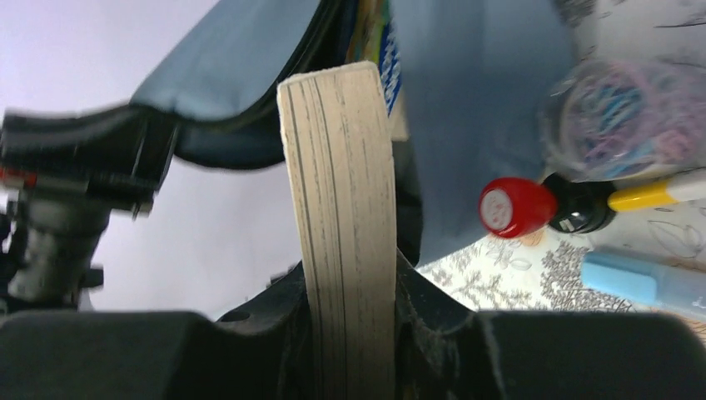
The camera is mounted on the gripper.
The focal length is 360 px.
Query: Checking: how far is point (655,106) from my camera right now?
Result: around 16.1 centimeters
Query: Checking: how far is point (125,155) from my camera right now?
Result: around 27.9 centimeters
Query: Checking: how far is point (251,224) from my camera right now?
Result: around 81.3 centimeters
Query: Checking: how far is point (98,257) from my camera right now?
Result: around 71.1 centimeters
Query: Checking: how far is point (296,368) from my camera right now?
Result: around 7.3 centimeters
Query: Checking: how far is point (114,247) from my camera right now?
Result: around 71.6 centimeters
